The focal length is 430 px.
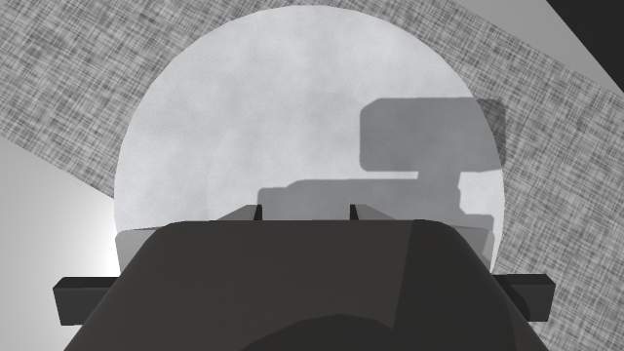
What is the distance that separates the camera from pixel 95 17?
290mm

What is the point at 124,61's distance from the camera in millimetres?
288

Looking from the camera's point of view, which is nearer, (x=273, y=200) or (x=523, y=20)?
(x=273, y=200)

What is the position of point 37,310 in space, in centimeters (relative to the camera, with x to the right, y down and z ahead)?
(-17.2, 8.5, 26.8)

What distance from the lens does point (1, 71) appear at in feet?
0.92

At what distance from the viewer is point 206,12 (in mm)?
296

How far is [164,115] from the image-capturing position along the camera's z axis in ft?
0.88

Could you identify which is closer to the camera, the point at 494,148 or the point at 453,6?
the point at 494,148

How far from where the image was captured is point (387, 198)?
287 millimetres

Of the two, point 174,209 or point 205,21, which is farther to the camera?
point 205,21

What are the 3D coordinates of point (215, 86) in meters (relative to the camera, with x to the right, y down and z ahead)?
(-0.063, -0.058, 0.278)

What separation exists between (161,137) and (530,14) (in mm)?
279

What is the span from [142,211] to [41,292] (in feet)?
0.28

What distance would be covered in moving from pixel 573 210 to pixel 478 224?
8.1 cm

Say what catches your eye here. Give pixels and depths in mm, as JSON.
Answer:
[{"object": "plate", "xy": [309, 128], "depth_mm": 288}]

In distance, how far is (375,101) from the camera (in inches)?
11.49

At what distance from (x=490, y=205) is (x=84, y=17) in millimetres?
299

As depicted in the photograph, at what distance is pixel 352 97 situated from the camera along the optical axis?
293 mm
